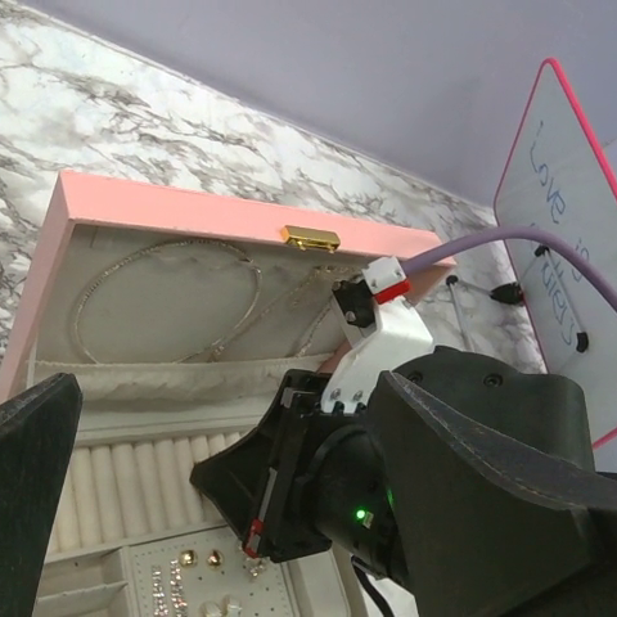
The lateral correction needed for the pink jewelry box at [178, 295] is to the left.
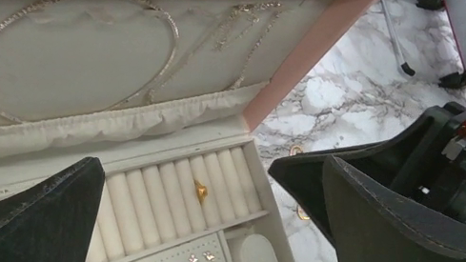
The lateral correction needed for the box at [113, 50] is to the left.
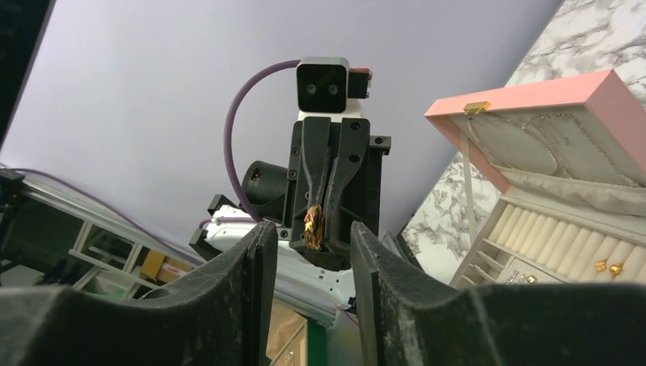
The lateral correction needed for the pink jewelry box at [552, 133] is to the right.
